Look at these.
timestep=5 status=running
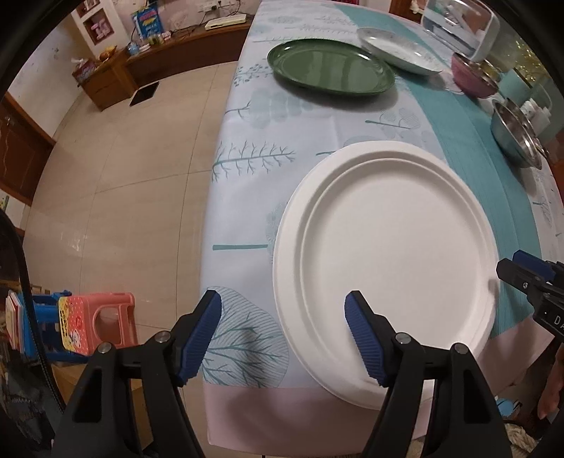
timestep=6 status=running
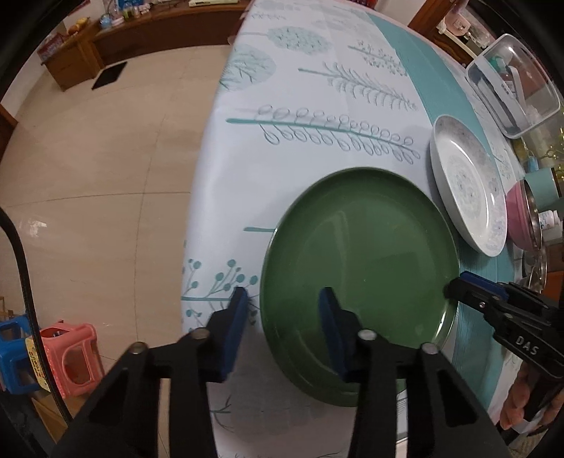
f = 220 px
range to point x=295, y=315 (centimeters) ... 12.2
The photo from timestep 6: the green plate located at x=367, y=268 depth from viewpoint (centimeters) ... 13.7
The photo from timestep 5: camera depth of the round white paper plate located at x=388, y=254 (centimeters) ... 14.8
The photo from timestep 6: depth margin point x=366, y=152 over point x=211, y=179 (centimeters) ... 2.6
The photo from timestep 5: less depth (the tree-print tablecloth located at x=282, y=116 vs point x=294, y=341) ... point x=294, y=341
